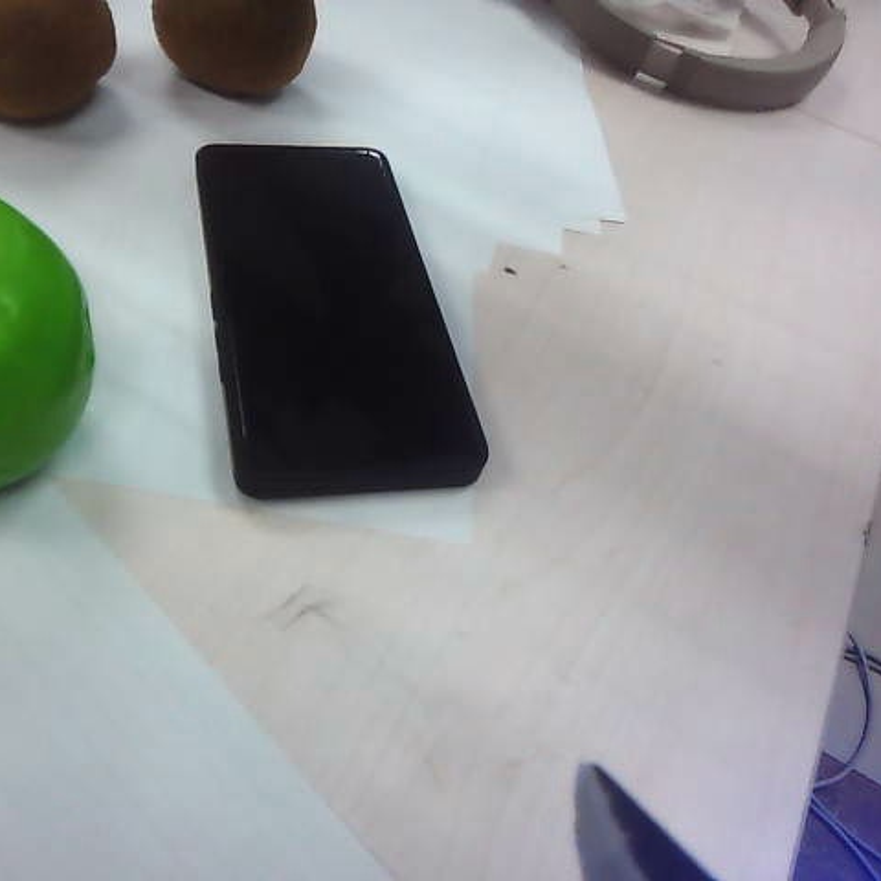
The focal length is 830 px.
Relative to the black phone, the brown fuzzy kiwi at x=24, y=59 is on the left in the image.
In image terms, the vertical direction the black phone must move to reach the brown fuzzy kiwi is up.
